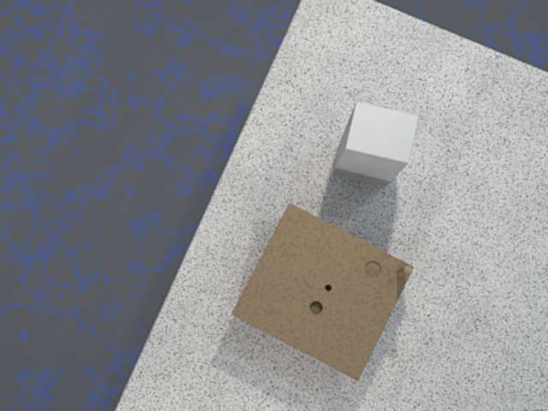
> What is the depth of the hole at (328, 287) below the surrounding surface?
0.011 m
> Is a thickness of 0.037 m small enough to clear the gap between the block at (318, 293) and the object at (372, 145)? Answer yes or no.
Yes
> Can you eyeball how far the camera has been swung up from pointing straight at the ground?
8°
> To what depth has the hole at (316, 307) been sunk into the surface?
0.008 m
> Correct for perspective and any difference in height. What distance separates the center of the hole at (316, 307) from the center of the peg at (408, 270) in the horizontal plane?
0.098 m
